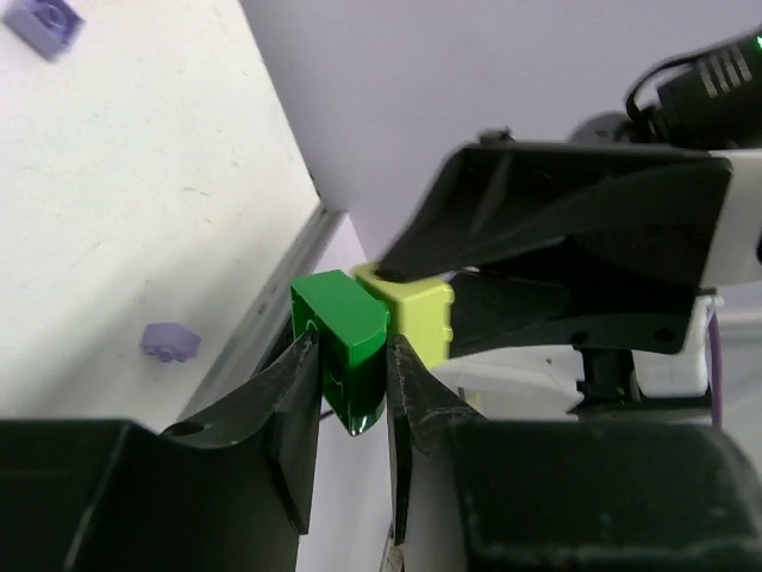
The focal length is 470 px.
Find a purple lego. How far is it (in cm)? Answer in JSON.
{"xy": [170, 342], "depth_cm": 36.6}
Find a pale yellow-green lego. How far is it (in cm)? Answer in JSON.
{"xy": [419, 304], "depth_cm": 15.3}
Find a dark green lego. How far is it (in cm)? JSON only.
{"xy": [331, 304], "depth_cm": 14.4}
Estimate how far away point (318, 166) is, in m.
0.724
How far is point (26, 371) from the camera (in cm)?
29.2
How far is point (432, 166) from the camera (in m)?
0.689
